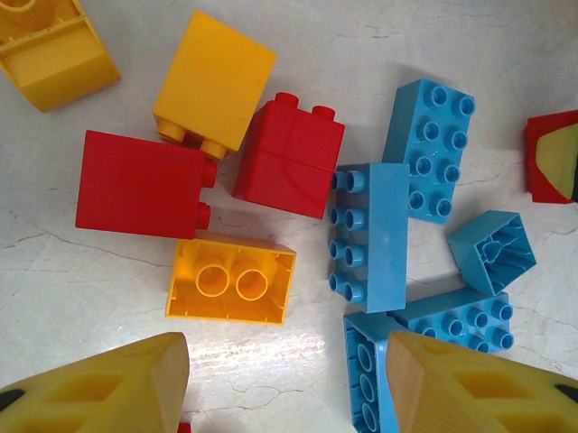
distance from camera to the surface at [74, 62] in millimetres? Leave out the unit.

120

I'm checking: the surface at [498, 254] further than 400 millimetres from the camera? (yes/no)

no

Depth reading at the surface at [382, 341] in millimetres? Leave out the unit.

153

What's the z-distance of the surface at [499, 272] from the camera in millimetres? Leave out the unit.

192

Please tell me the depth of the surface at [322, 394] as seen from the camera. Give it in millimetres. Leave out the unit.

183

